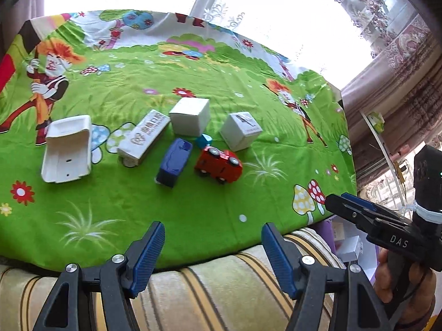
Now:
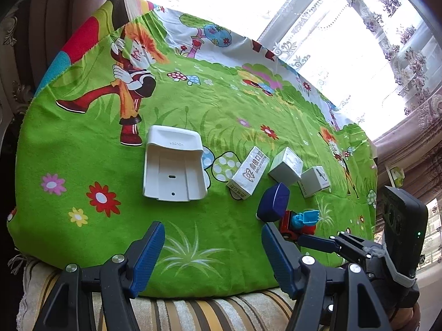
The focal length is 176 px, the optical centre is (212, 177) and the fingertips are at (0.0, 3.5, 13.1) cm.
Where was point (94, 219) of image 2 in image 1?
[16, 209]
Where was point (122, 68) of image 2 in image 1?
[39, 82]
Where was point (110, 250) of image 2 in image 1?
[28, 230]
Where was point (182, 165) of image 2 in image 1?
[77, 148]
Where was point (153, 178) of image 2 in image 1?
[52, 166]
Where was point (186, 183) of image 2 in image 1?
[79, 162]
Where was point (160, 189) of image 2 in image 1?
[58, 174]
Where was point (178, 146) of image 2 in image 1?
[68, 132]
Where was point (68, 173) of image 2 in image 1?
out of view
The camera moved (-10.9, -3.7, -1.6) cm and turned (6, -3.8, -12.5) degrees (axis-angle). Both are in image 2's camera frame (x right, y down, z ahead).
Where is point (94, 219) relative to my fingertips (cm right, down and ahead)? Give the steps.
In image 1: (16, 209)
Lens distortion: too large to triangulate
Estimated depth ≈ 12.4 cm
Right of the camera ≈ -10.1 cm
Down from the camera ≈ 3.6 cm
From the fingertips = (right, down, depth) − fingertips = (-10.1, 3.6, 12.4) − (0.0, 3.5, 13.1) = (-10.1, 0.1, -0.7) cm
Between the fingers? no
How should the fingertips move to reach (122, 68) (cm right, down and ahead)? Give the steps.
In image 1: (39, 82)
Lens distortion: too large to triangulate
Estimated depth ≈ 20.7 cm
Right of the camera ≈ -13.8 cm
Down from the camera ≈ -16.8 cm
From the fingertips = (right, down, depth) − fingertips = (-13.8, -16.8, 20.7) − (0.0, 3.5, 13.1) = (-13.8, -20.3, 7.6) cm
Between the fingers? no
